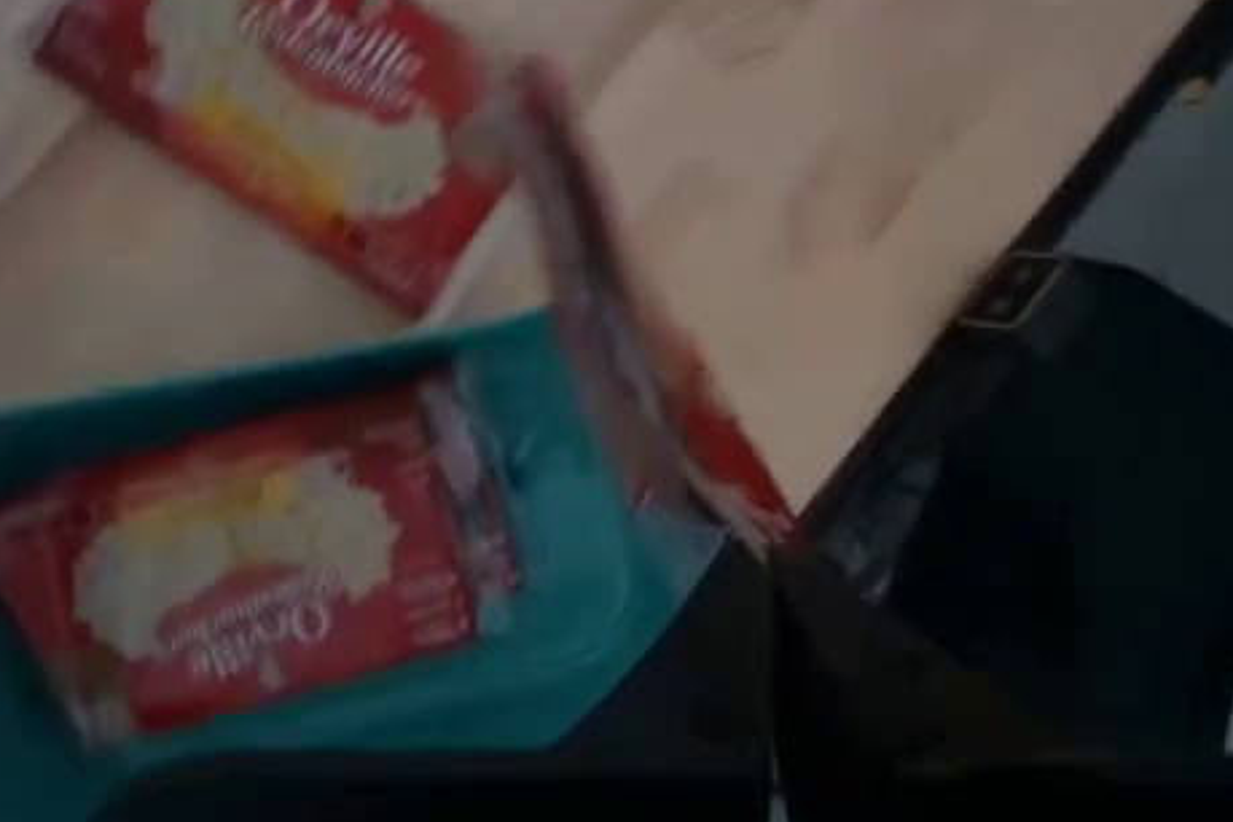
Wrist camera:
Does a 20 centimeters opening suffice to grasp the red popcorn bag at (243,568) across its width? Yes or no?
Yes.
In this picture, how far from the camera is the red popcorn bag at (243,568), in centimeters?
The depth is 32 centimeters.
